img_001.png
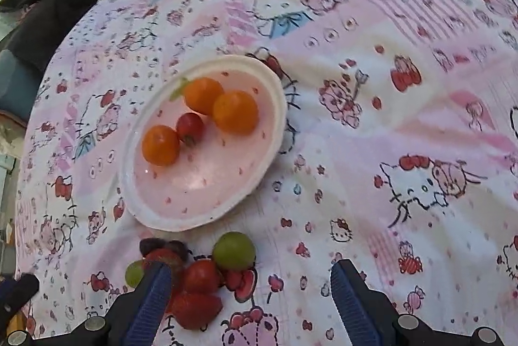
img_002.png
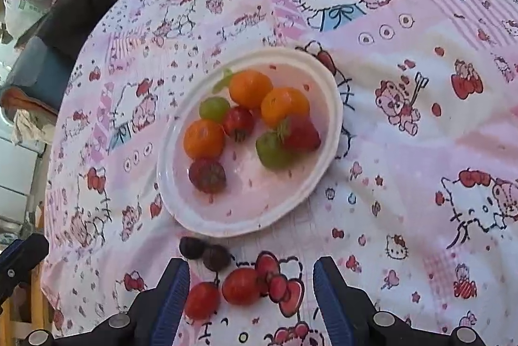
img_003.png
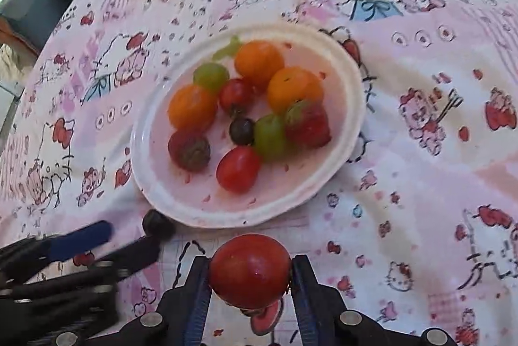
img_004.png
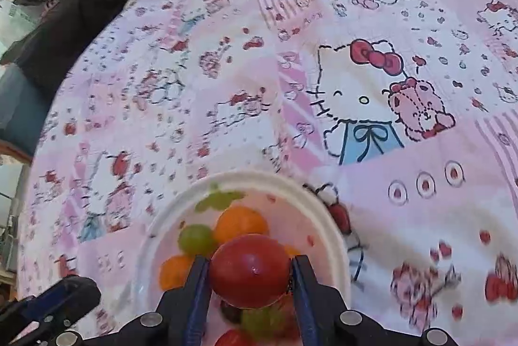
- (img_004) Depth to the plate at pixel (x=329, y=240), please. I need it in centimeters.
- 19.9 centimeters.
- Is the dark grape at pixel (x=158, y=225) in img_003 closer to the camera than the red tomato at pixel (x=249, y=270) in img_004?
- No.
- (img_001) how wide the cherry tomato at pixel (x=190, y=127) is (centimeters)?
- 3.0 centimeters.
